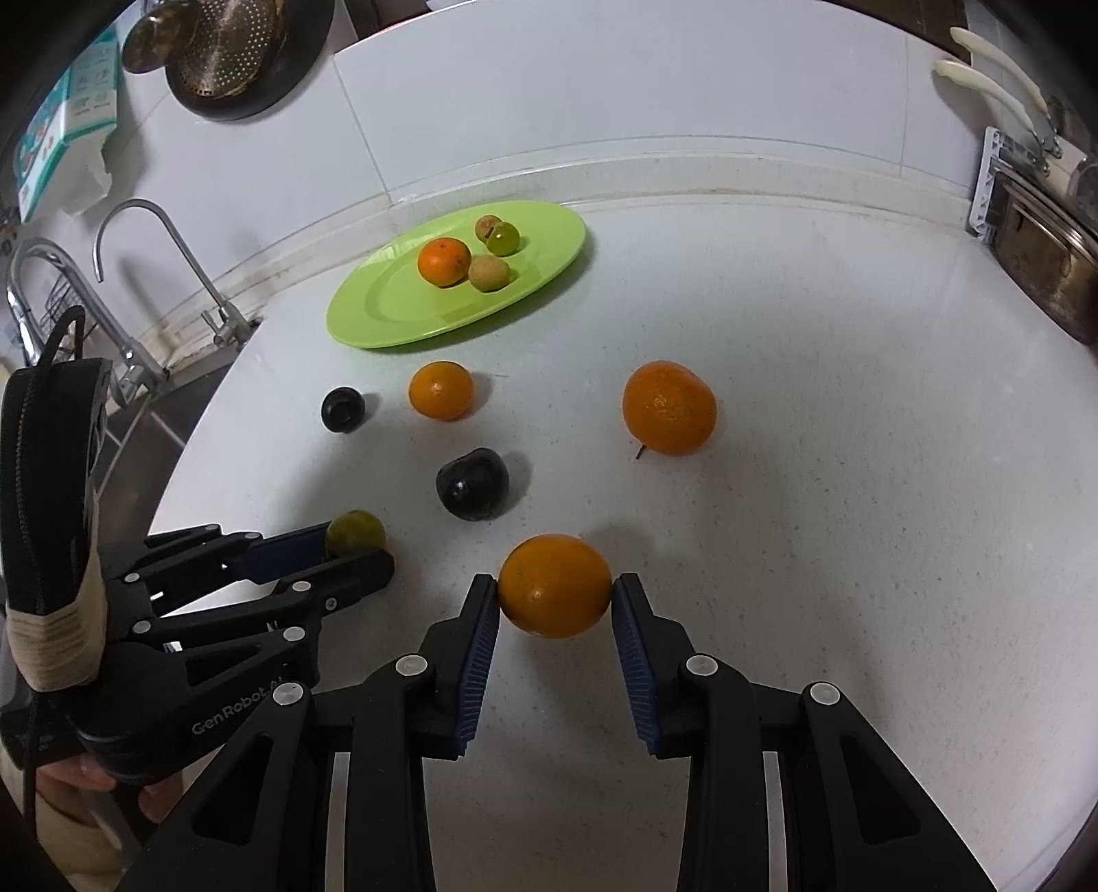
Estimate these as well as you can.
The estimated width of the dark wrinkled fruit at x=474, y=484 is 1.2 inches.
Along the camera's viewing axis, the small orange at x=440, y=392 is 8.0 inches out.
Of the two, the plate and the dark wrinkled fruit at x=474, y=484, the one nearest the camera is the dark wrinkled fruit.
